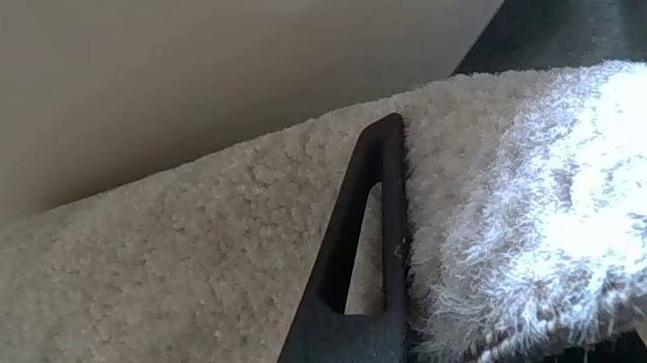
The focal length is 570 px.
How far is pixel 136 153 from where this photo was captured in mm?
198

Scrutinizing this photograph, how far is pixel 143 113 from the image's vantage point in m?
0.185

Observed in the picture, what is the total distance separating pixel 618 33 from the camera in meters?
0.317

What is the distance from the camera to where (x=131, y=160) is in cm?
19.9

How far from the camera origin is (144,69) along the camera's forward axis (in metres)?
0.172

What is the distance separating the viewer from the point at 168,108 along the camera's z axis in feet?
0.615

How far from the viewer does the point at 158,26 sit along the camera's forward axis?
0.162m

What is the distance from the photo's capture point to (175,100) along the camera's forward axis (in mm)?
185

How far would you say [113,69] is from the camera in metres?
0.168

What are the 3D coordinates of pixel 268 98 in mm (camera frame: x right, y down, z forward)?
(-18, -29, 200)
